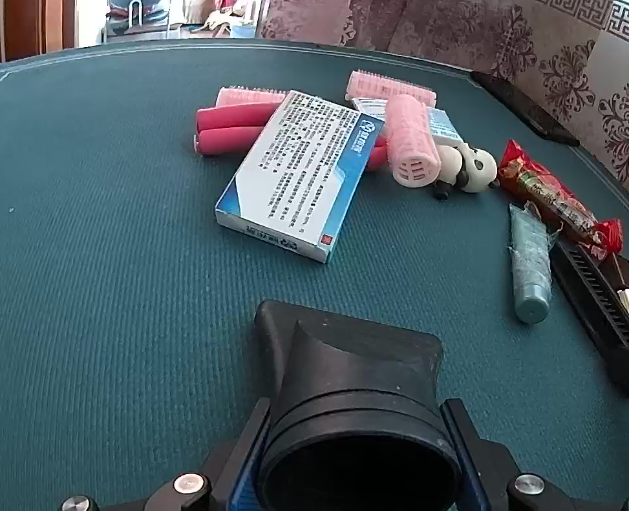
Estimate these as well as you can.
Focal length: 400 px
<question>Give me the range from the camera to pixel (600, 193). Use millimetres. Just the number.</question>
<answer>320</answer>
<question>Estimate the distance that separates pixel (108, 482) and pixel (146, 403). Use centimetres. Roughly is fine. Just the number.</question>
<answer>3</answer>
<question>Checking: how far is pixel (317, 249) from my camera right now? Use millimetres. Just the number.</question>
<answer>170</answer>
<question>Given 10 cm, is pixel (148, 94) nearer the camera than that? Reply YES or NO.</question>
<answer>NO.</answer>
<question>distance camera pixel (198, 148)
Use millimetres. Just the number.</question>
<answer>218</answer>
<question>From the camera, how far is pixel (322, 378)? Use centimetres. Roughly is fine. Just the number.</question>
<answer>10</answer>
